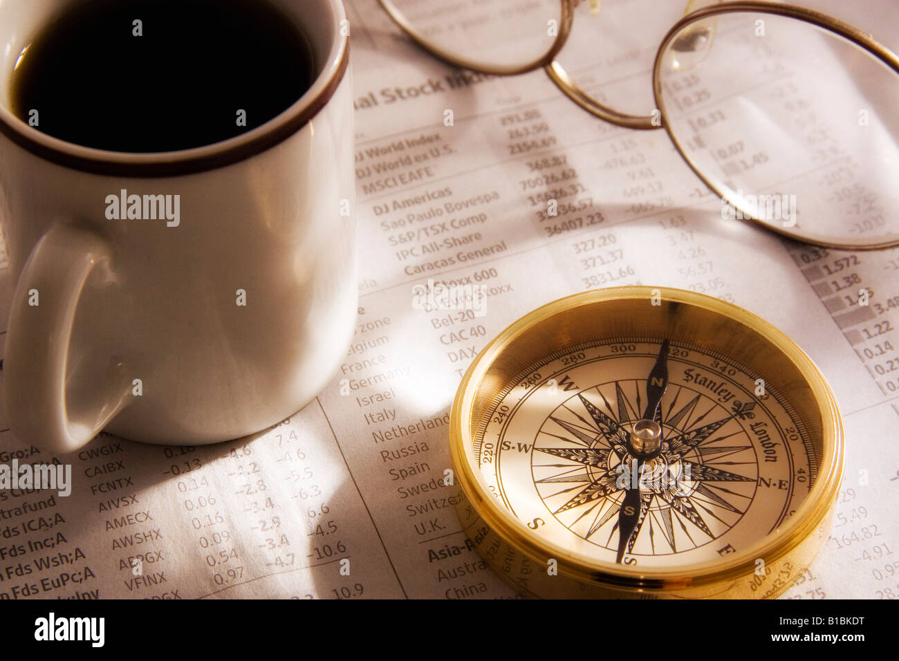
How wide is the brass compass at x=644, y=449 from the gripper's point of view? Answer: 2.7 inches
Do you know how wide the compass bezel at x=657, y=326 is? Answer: 2.7 inches
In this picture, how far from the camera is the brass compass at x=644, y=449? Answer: 9.6 inches
